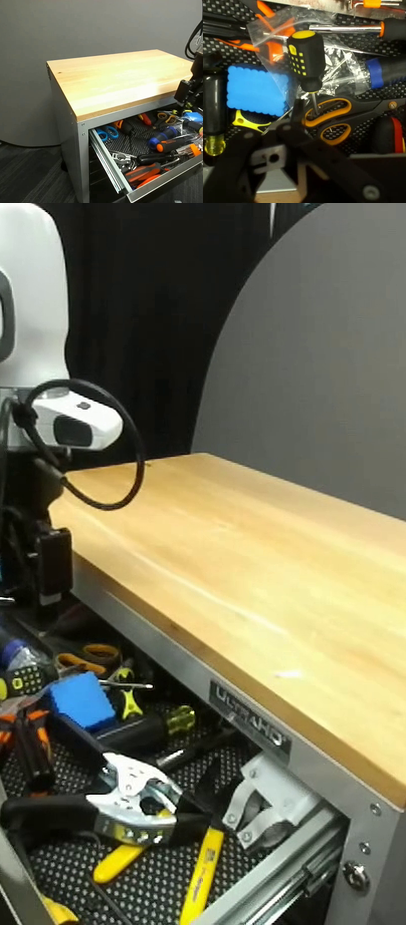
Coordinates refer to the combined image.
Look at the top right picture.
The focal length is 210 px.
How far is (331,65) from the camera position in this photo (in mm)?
215

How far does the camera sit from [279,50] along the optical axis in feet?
0.66

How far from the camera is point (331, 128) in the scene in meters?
0.26

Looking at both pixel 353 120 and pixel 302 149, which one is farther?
pixel 353 120

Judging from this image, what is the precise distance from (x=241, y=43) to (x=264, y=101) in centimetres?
6.1

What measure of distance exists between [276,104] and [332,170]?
0.15 metres

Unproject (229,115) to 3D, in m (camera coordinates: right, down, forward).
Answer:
(-0.086, 0.017, 0.252)

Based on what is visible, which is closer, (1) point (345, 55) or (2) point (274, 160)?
(2) point (274, 160)

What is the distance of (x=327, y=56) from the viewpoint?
0.21 metres

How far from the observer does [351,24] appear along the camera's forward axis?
21.0 cm

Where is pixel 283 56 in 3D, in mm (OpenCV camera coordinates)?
(-20, -44, 205)

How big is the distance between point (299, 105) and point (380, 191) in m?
0.09

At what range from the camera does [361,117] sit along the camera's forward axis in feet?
0.80

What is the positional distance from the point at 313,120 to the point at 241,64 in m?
0.10

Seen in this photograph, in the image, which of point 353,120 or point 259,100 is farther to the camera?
point 353,120

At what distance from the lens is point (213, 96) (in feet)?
0.74

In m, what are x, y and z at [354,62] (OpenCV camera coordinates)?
(0.052, -0.041, 0.211)

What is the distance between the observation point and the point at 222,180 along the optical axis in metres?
0.09

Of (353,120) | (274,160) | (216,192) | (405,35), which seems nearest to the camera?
(216,192)

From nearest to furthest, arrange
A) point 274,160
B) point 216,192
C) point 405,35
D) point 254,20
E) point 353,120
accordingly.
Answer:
point 216,192, point 274,160, point 405,35, point 254,20, point 353,120

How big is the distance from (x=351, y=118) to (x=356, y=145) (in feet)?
0.18

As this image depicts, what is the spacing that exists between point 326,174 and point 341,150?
0.21m

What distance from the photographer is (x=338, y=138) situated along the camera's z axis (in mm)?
264
